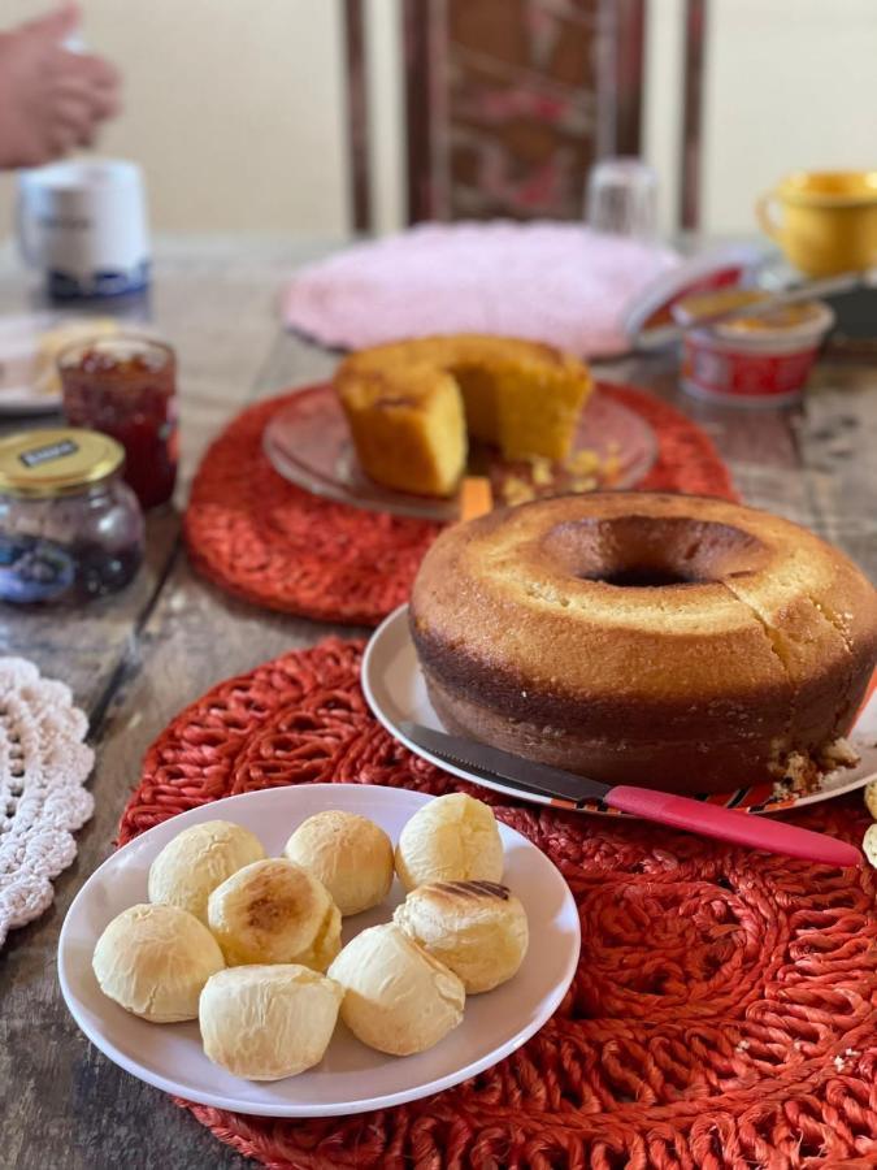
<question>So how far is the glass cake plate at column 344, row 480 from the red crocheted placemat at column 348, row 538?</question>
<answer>Straight-line distance, the glass cake plate at column 344, row 480 to the red crocheted placemat at column 348, row 538: 0.08 metres.</answer>
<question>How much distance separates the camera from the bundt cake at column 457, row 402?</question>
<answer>The camera's distance to the bundt cake at column 457, row 402 comes out to 1.42 metres.</answer>
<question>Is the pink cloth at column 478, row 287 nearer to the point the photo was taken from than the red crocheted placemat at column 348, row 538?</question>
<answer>no</answer>
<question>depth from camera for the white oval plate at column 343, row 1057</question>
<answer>The distance from the camera to the white oval plate at column 343, row 1057 is 0.90 metres.</answer>
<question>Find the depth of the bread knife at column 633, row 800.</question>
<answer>From where the picture was taken, the bread knife at column 633, row 800 is about 1.01 metres away.</answer>
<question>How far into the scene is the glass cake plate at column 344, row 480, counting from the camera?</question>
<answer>The glass cake plate at column 344, row 480 is at a depth of 1.38 metres.</answer>
